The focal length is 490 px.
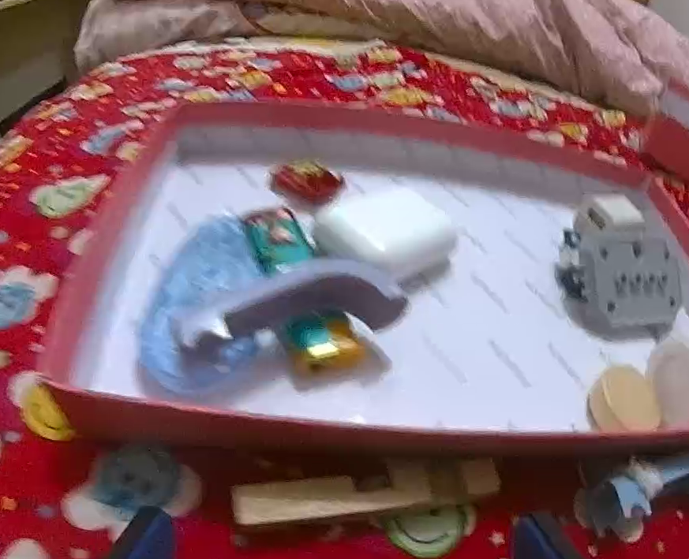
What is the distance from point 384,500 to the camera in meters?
0.12

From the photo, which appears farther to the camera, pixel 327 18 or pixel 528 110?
pixel 327 18

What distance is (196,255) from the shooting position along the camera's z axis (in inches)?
6.86

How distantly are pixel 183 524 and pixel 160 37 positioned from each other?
2.343ft

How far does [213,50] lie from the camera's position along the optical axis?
0.49m

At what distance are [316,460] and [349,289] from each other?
0.178ft

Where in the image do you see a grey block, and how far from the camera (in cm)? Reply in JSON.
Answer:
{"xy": [627, 283], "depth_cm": 18.8}

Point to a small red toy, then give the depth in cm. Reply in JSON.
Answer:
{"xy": [307, 180], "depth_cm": 21.7}

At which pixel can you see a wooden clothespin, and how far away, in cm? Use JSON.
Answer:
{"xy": [362, 492], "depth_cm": 12.1}

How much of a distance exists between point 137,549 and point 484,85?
51.5 cm

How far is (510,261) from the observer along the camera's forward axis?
0.702ft

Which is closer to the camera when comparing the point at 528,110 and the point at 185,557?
the point at 185,557

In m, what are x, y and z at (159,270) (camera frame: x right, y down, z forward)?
(-0.073, -0.006, 0.182)

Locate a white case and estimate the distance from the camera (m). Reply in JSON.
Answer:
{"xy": [386, 232], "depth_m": 0.182}

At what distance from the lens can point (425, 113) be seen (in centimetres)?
35.2

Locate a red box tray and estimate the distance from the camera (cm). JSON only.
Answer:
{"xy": [102, 224], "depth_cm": 15.5}

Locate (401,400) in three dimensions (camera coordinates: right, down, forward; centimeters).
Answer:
(1.9, 3.9, 15.4)

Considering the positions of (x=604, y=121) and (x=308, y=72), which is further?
(x=604, y=121)

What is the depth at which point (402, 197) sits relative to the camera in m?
0.20

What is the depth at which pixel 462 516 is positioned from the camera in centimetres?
12.8

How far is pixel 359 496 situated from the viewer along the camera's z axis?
4.74 inches

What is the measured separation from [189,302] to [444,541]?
0.11 meters
